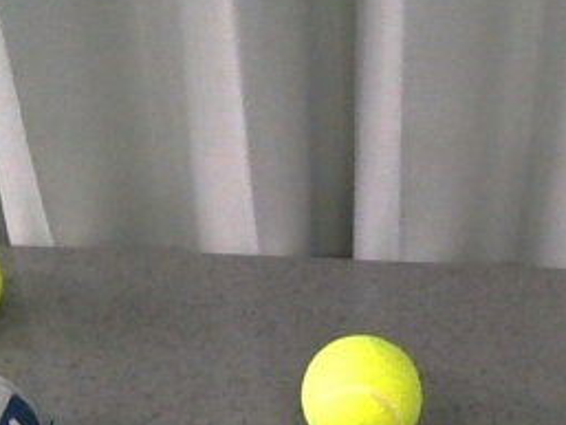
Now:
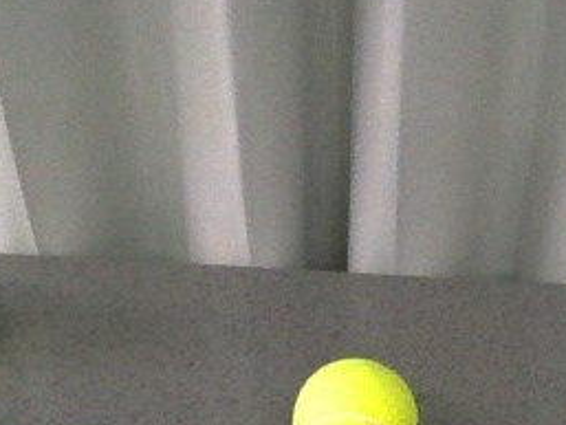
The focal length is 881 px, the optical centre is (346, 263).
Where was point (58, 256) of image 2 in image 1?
[73, 247]
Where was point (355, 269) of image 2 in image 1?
[360, 256]
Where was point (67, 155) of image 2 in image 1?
[80, 149]
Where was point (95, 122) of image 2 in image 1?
[108, 117]
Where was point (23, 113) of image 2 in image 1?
[38, 108]
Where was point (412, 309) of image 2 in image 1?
[416, 294]
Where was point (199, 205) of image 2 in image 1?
[208, 197]
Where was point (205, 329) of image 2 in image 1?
[216, 314]
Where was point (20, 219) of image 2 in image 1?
[36, 212]
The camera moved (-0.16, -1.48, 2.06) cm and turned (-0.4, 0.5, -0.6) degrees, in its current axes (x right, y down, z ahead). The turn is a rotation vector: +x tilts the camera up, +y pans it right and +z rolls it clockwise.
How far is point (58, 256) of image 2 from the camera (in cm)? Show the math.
In image 1: (73, 247)
Lens distortion: small
Without the rotation = (73, 247) rotated by (0.4, -0.5, 0.6) degrees = (65, 238)
Disparity in y = 238 − 256 = -18 px
Pixels from centre = 238 − 263 = -25 px
Depth = (focal length × move down − pixels from centre × move ahead) / disparity = (881 × (-1.48) − (-25) × 2.06) / (-18) = (-1303.88 − (-51.5)) / (-18) = -1252.38 / (-18) = 69.6 cm
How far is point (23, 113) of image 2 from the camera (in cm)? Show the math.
In image 1: (38, 108)
Lens distortion: small
Without the rotation = (38, 108) rotated by (0.4, -0.5, 0.6) degrees = (31, 98)
Disparity in y = 98 − 113 = -15 px
Pixels from centre = 98 − 263 = -165 px
Depth = (focal length × move down − pixels from centre × move ahead) / disparity = (881 × (-1.48) − (-165) × 2.06) / (-15) = (-1303.88 − (-339.9)) / (-15) = -963.98 / (-15) = 64.3 cm
